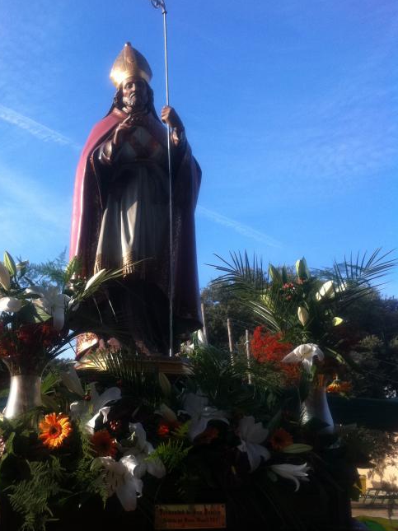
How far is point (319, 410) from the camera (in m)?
4.309
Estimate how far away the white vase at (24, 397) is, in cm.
345.5
